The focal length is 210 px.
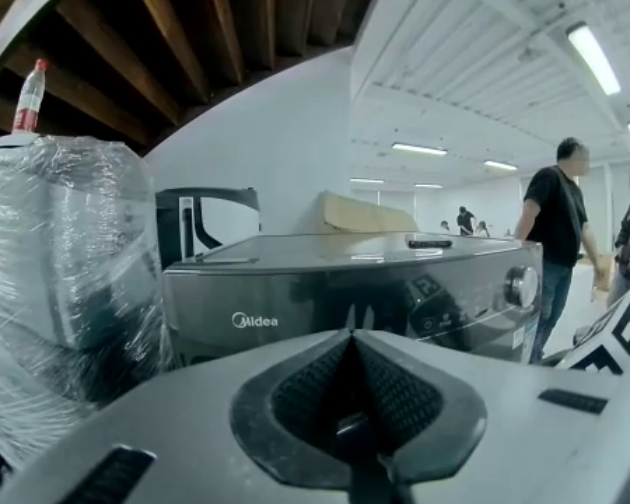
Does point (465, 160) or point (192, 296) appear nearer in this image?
point (192, 296)

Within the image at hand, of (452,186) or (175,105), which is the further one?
(452,186)

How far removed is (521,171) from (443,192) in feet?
6.926

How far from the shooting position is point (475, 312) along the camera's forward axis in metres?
0.222

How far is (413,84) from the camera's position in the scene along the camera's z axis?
6.120 feet

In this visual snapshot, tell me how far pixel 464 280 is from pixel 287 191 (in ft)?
4.754

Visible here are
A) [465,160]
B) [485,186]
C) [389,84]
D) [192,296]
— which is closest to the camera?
[192,296]

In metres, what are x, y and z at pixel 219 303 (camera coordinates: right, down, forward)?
(-0.094, 0.051, 0.202)

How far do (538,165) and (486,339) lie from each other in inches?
235.41

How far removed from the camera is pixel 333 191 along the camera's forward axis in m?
1.597

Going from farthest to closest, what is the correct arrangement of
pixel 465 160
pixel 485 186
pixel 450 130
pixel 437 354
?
pixel 485 186 → pixel 465 160 → pixel 450 130 → pixel 437 354

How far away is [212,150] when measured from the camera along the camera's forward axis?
53.43 inches

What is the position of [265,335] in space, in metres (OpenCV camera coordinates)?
(-0.050, 0.082, 0.205)

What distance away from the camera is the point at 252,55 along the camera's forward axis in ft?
3.586

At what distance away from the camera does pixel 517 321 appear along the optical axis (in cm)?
24.2

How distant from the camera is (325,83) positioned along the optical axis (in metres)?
1.407

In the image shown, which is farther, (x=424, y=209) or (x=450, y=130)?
(x=424, y=209)

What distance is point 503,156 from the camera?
324.8 cm

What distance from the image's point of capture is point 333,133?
151.3cm

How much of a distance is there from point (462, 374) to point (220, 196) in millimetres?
1113

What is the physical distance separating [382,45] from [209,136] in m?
1.518

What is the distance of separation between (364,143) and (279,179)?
2688 millimetres

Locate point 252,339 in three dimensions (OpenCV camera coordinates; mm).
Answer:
(-63, 87, 206)
